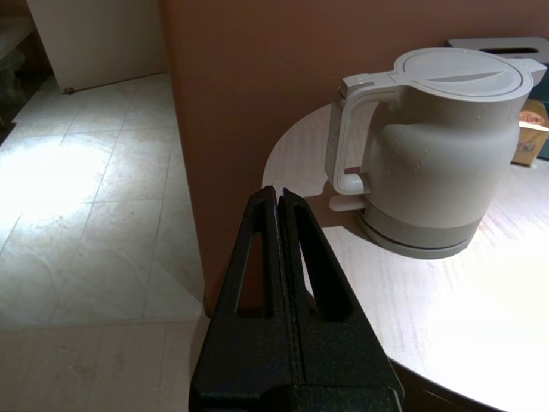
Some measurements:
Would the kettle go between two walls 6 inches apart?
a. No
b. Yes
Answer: a
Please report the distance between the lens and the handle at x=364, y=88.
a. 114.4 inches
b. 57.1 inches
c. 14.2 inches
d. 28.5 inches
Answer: c
